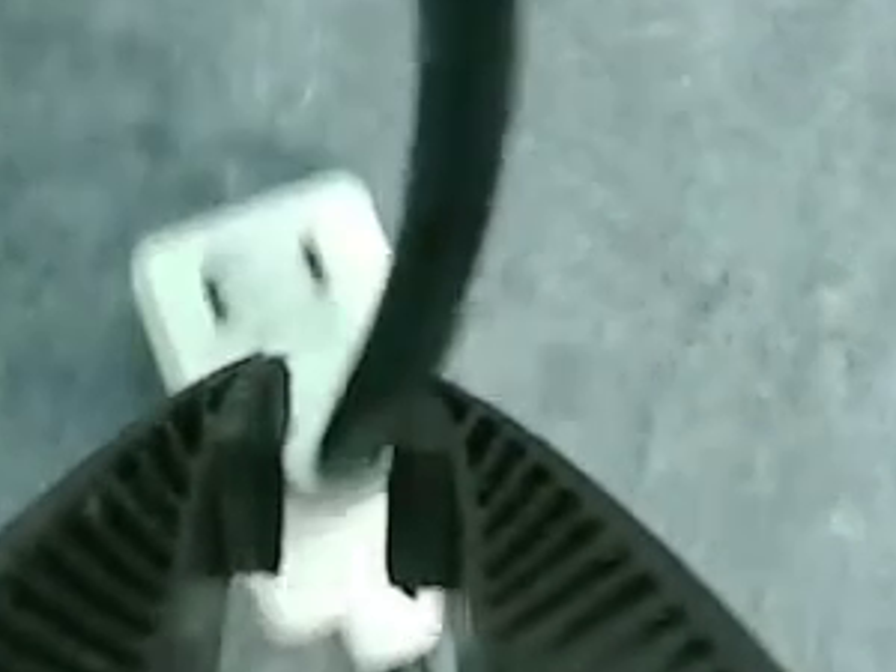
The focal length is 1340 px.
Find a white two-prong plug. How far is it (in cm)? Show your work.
Pixel: (267, 288)
Endpoints: (238, 203), (393, 668)
Apparent size = √((393 - 238)² + (668 - 203)²) = 490 px
Physical size ≈ 5.5 cm
Distance from the camera = focal length × physical size / apparent size = 1340 × 5.5 / 490 = 15.0 cm
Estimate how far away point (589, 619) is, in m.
0.094
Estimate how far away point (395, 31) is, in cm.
16.2
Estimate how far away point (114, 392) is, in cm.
15.4
